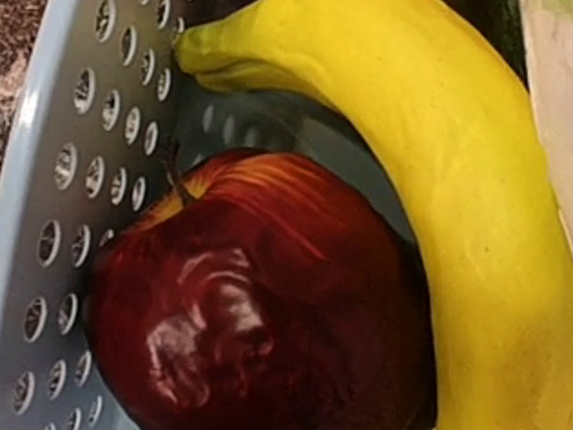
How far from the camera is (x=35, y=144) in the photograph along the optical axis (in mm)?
99

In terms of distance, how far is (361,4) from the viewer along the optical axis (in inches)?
4.87

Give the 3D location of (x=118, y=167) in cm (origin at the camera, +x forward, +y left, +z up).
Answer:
(14.1, 3.9, 1.1)

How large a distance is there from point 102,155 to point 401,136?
0.063m

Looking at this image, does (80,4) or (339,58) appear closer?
(80,4)

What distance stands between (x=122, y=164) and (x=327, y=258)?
5.8 cm

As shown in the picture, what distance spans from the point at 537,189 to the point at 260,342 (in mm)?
57

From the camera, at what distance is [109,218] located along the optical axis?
0.141 metres

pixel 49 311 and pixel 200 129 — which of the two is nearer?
pixel 49 311

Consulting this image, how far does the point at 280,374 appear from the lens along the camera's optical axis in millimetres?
110

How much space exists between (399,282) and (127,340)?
0.178 feet

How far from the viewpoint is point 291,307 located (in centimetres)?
11.0

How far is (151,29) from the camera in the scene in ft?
0.461

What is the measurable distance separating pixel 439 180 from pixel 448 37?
0.029 metres

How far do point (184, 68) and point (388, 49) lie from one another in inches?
2.49

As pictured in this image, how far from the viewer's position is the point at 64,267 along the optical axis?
12.0 cm

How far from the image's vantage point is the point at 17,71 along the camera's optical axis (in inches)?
7.31

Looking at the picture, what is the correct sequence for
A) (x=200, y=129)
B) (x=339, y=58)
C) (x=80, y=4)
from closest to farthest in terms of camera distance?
(x=80, y=4) < (x=339, y=58) < (x=200, y=129)

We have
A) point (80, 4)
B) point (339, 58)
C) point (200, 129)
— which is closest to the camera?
point (80, 4)

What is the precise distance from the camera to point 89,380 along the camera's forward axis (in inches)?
5.78

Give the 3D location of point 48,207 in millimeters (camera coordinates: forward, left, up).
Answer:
(108, 44, 1)

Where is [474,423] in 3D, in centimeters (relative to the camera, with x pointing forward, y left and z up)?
(11.6, -3.8, -4.1)
